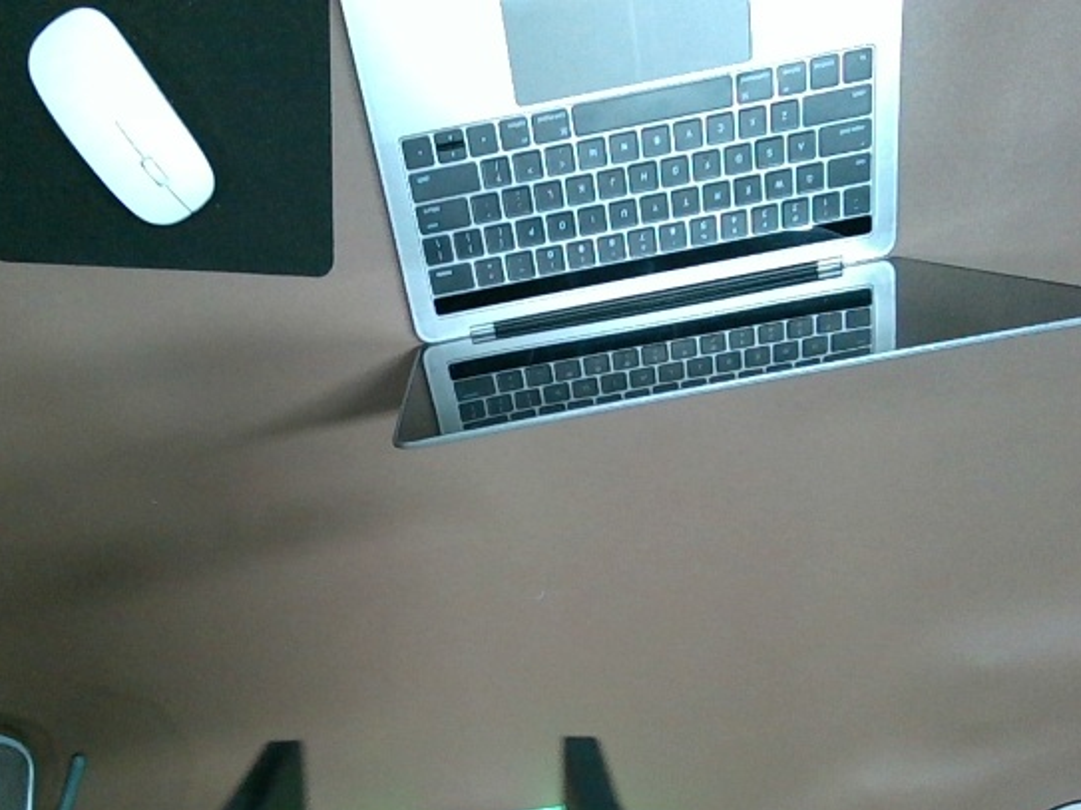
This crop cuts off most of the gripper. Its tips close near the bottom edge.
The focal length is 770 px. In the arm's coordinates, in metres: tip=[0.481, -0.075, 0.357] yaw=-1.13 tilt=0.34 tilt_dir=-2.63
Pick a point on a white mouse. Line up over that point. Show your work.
White mouse: pixel (98, 90)
Spot straight below the gripper: (449, 351)
Offset right in the image ≈ -0.182 m
Offset up in the image ≈ 0.152 m
Image right, in the arm's axes = (cos(yaw), sin(yaw)) = (cos(-1.13), sin(-1.13)) = (0.427, -0.904)
Image up, in the arm's axes = (-sin(yaw), cos(yaw)) = (0.904, 0.427)
Move = offset right · image right + offset up · image up = -0.182 · (0.427, -0.904) + 0.152 · (0.904, 0.427) = (0.060, 0.229) m
Goal = tip + move = (0.481, -0.075) + (0.060, 0.229) = (0.541, 0.154) m
Length of the move = √(0.060² + 0.229²) = 0.237 m
Lined up before the move (within 0.02 m)? 0.237 ≥ 0.02, so no
